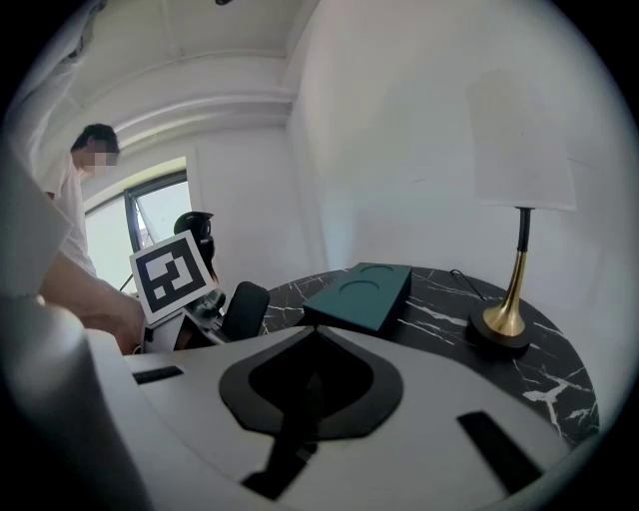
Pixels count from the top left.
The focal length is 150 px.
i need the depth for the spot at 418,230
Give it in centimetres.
46
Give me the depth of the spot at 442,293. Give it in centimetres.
30
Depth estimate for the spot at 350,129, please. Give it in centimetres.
58
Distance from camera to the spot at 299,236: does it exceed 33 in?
Yes
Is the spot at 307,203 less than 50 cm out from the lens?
No
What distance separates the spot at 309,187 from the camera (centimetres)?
115
